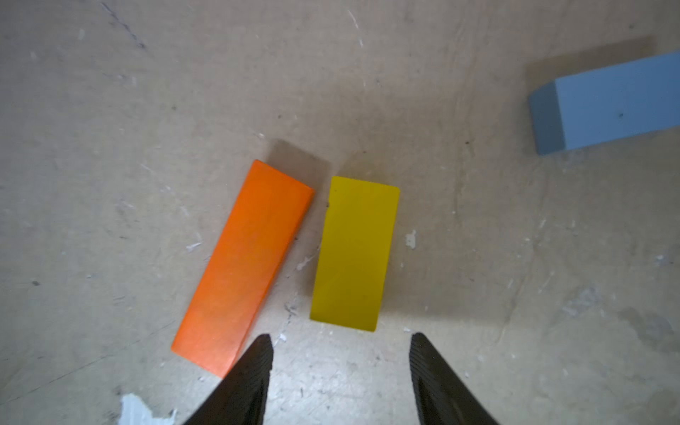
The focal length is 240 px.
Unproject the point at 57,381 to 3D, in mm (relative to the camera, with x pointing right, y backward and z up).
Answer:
(-146, -124, -82)

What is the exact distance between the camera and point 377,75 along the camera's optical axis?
0.380 feet

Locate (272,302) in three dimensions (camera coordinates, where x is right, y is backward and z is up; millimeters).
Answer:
(-33, -121, -43)

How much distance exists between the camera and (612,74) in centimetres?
9.9

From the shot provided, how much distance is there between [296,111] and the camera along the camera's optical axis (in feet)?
0.384

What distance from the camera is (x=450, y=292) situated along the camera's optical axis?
0.118 m

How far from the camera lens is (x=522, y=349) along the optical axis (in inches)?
4.67

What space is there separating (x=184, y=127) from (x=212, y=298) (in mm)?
78

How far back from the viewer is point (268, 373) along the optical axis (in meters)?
0.096

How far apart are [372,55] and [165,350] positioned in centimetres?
17.2

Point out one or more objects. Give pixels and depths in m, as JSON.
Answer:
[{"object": "grey-blue block", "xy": [611, 106], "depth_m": 0.100}, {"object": "yellow block", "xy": [355, 254], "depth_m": 0.104}, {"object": "orange block", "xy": [242, 265], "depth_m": 0.106}]

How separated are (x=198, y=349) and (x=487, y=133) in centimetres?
16.4

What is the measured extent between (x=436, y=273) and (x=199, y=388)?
0.435 ft

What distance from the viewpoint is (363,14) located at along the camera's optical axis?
0.115m

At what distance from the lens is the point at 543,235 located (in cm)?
11.7
